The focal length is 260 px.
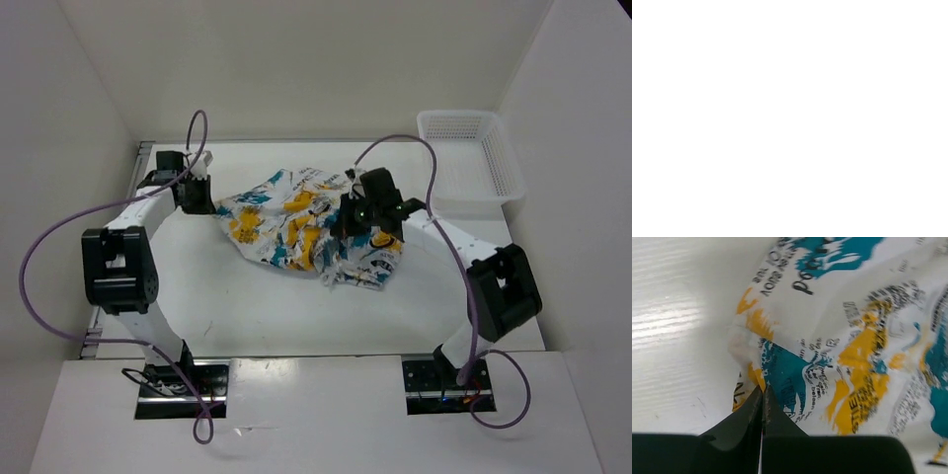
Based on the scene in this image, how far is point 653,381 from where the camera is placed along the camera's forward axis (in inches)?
8.27

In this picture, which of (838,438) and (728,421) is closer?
(838,438)

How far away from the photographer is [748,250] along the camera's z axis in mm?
211

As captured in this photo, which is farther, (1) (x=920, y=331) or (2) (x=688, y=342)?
(1) (x=920, y=331)

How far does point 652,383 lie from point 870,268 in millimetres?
210

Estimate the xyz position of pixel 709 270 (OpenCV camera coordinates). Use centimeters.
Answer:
(-6.6, -6.9, 20.5)

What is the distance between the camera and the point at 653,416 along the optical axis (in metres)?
0.21

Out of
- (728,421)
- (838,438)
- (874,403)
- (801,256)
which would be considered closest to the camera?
(838,438)

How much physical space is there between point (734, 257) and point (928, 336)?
19.3 centimetres

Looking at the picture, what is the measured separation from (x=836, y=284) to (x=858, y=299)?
0.081 ft

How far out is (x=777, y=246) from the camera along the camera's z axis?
21.2cm

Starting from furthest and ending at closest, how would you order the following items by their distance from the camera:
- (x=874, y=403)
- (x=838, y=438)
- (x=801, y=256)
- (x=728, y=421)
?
(x=874, y=403)
(x=801, y=256)
(x=728, y=421)
(x=838, y=438)

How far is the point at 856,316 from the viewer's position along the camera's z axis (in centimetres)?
22.3

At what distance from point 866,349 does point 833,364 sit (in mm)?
38

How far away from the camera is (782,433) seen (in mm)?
80

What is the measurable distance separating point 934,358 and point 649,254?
27.2 cm

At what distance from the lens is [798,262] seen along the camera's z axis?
20.8cm

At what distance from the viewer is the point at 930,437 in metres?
0.28

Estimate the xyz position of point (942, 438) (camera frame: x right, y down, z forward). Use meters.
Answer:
(0.159, 0.087, 0.276)

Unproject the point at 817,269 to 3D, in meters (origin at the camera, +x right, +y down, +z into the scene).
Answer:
(0.022, -0.069, 0.210)

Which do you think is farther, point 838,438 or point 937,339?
point 937,339

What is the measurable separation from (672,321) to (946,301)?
0.25 meters

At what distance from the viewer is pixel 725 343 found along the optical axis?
0.22 m
